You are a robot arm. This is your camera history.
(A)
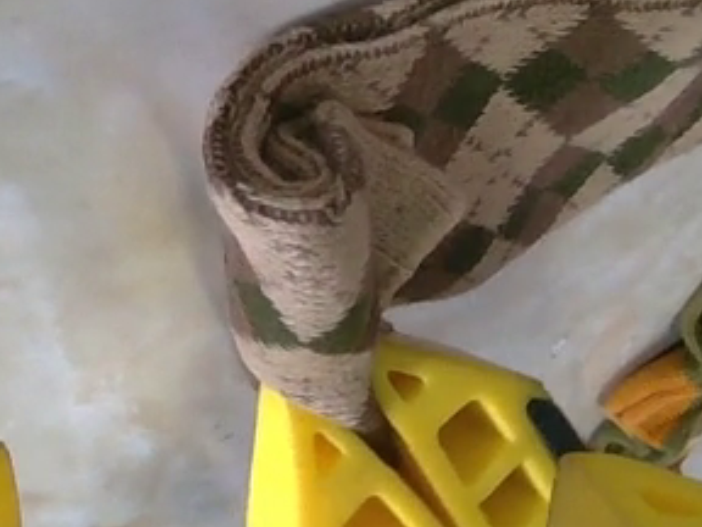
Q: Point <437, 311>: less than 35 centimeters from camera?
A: yes
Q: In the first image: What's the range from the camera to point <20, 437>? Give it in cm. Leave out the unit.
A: 17.2
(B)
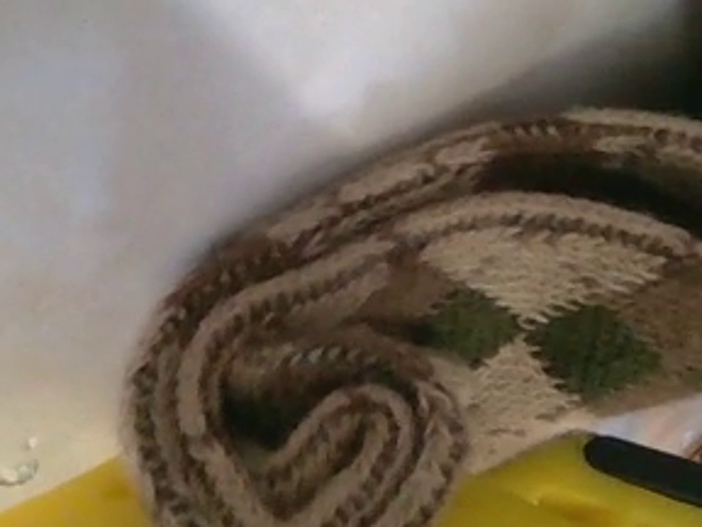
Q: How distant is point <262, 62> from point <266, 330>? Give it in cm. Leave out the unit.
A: 2.3
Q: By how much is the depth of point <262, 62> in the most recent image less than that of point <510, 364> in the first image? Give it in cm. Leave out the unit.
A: 21.8
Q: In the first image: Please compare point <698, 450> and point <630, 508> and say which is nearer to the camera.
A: point <630, 508>
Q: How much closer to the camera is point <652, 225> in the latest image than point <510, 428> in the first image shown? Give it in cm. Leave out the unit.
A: 9.0
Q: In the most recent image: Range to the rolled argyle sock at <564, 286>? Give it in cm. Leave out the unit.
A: 8.1
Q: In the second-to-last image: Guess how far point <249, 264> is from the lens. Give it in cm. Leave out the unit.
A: 12.7
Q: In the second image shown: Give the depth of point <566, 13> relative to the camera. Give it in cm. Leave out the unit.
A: 8.3
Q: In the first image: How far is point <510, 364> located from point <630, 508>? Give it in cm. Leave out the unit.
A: 20.3
